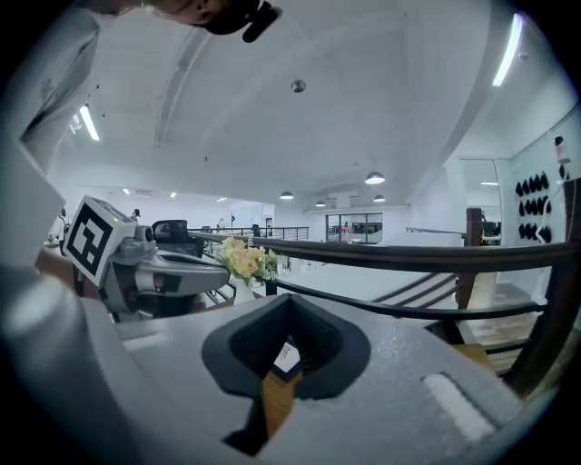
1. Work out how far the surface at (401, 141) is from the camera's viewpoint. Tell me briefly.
The z-distance from the camera to the surface at (401, 141) is 258.1 centimeters.
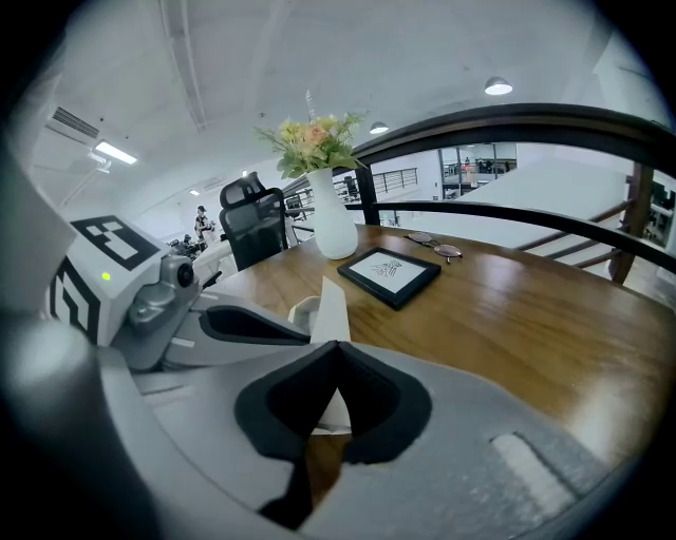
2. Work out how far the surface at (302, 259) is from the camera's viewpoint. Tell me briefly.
The z-distance from the camera to the surface at (302, 259) is 42.8 centimeters.
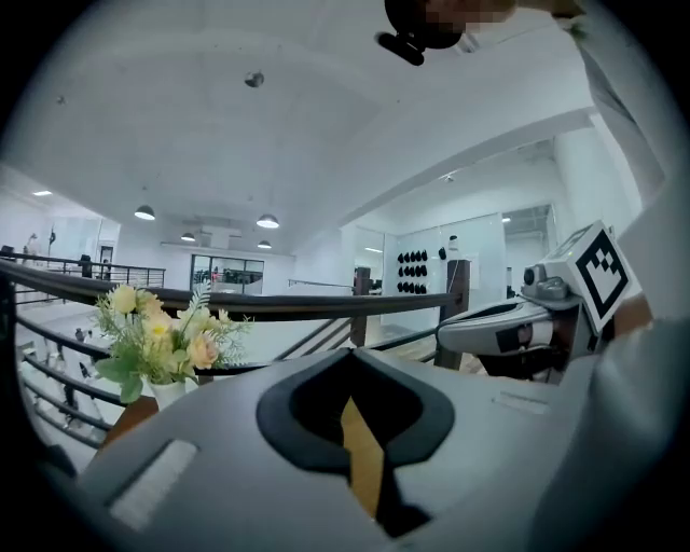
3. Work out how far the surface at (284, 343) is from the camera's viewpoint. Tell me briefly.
The z-distance from the camera to the surface at (284, 343) is 182.1 centimeters.
